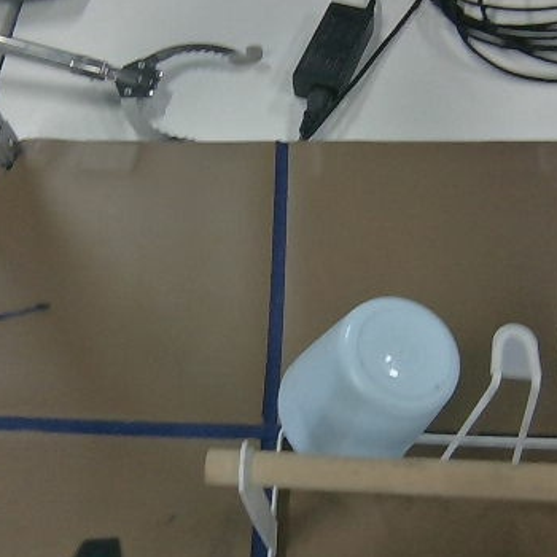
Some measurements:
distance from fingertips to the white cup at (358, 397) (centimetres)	15.6
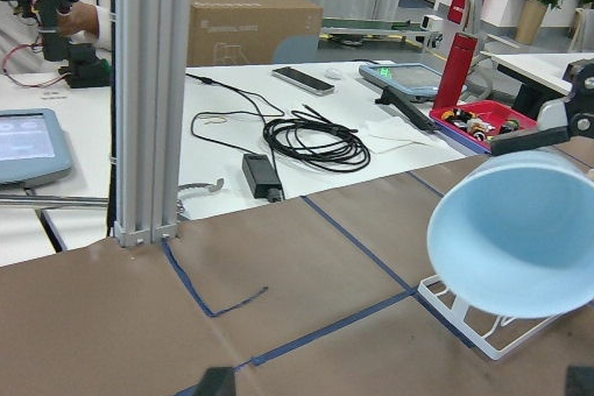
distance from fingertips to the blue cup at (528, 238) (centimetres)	18.0
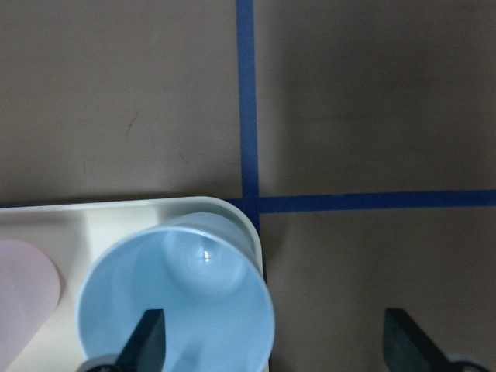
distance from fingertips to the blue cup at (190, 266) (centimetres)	7.8
